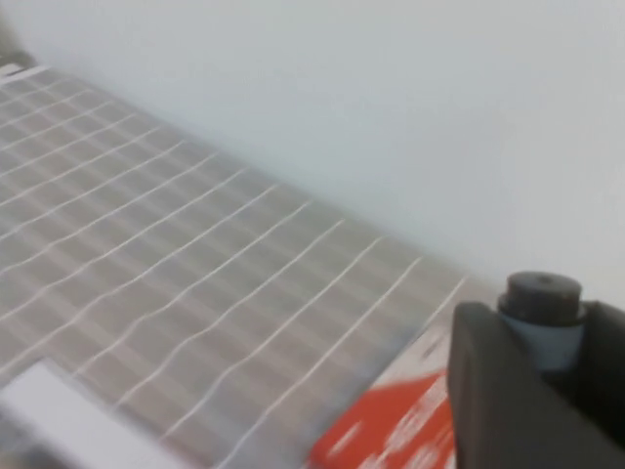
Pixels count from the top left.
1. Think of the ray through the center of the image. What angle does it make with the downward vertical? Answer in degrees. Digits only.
50
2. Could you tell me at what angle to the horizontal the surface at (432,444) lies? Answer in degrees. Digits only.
3
